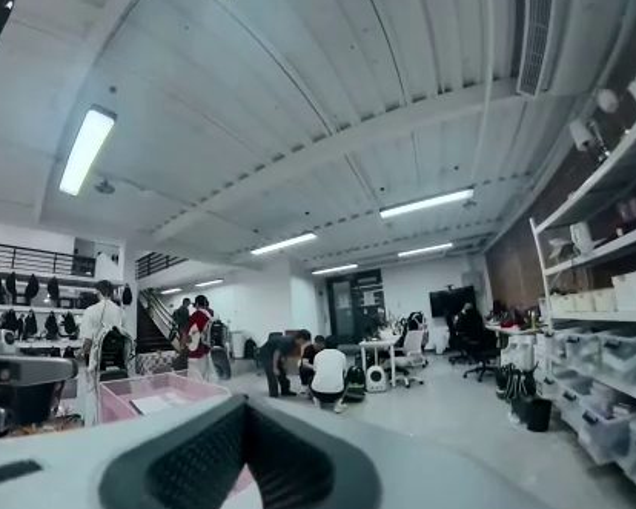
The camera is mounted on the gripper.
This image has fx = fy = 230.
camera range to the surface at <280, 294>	16 ft
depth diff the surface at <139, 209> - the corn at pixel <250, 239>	no corn in view
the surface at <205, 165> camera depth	7 ft
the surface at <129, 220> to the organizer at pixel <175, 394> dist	11 ft
